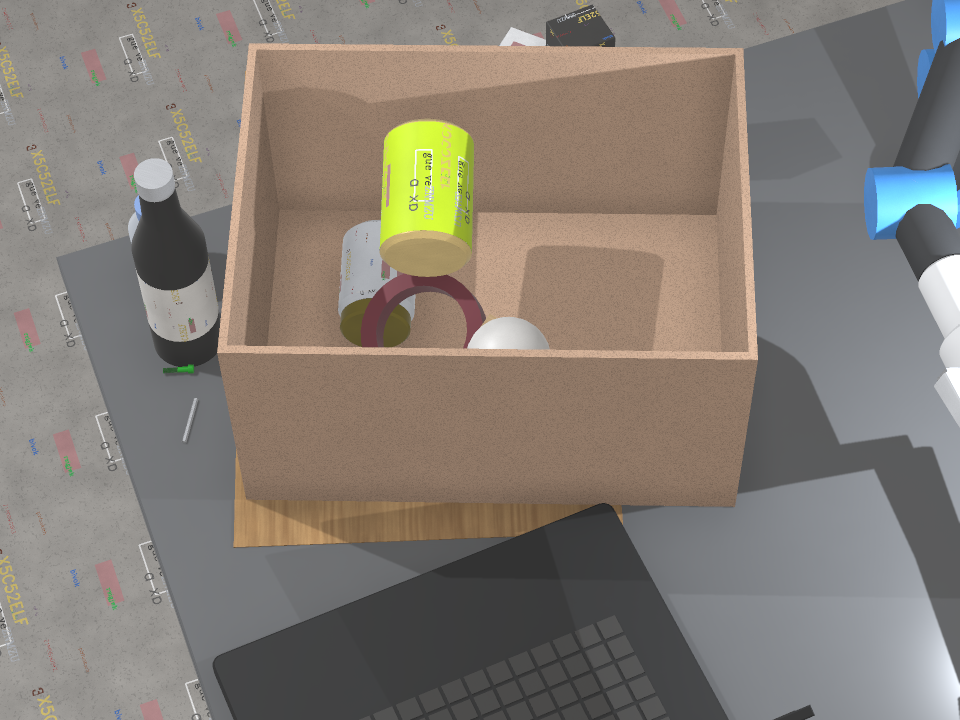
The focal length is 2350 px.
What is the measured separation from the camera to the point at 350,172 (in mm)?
2033

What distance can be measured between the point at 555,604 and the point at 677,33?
151.8cm

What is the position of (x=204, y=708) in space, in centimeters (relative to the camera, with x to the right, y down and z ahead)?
(-31.4, 39.7, 267.6)

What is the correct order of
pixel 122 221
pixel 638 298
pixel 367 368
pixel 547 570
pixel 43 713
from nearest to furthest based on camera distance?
pixel 367 368 < pixel 547 570 < pixel 638 298 < pixel 43 713 < pixel 122 221

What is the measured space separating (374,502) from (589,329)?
0.245 m

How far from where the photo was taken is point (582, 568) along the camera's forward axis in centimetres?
187.2

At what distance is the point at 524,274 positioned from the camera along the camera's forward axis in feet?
6.692

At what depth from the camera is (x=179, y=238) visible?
186.6 cm

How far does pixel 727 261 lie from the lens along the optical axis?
1.942 meters

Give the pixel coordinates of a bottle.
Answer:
(173, 271)

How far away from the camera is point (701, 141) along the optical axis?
198.5cm

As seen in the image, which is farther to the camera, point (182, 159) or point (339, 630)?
point (182, 159)

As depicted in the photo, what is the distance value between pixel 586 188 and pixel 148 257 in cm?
40.1

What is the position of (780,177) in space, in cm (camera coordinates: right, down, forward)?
(26.9, -16.3, 209.8)

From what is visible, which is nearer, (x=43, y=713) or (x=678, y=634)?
(x=678, y=634)

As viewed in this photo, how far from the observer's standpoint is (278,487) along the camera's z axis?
6.255 ft

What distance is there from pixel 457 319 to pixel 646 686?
0.381 m

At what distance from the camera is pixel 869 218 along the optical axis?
1.847 meters
